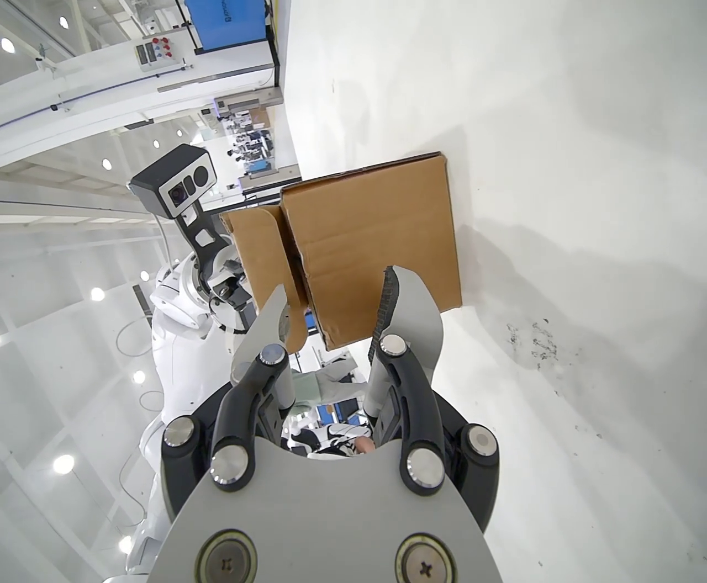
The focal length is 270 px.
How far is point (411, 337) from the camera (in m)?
0.092
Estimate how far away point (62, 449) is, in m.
3.343
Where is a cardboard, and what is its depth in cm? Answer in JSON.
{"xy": [342, 227], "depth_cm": 12.5}
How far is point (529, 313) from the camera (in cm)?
10.1
